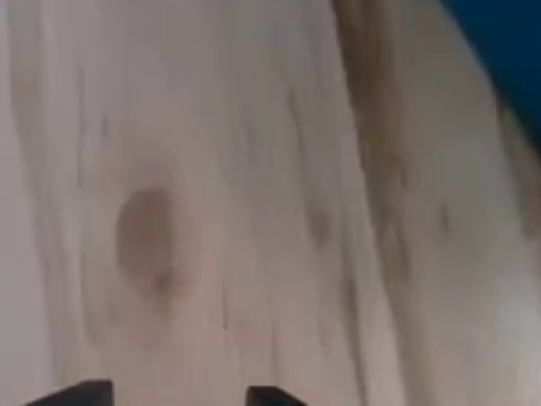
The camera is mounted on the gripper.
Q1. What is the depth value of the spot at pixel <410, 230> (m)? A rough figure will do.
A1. 0.24 metres

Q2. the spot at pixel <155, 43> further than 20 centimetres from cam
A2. Yes

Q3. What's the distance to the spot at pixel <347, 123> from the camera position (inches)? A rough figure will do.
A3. 10 inches

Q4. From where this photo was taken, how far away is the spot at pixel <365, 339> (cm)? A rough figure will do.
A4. 23 centimetres

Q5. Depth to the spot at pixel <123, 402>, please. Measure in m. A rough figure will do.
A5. 0.21 metres

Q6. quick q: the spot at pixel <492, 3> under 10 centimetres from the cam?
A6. No

